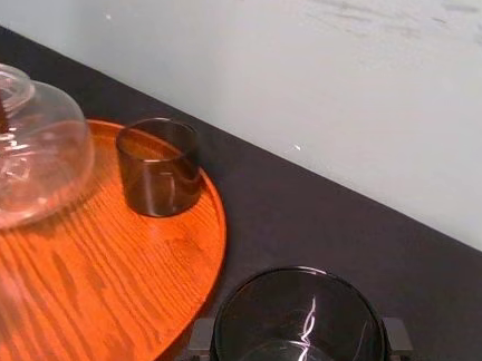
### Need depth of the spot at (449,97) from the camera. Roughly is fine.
13 inches

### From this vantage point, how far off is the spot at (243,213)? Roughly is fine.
15 inches

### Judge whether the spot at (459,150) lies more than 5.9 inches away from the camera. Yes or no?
yes

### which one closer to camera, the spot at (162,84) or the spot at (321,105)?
the spot at (321,105)

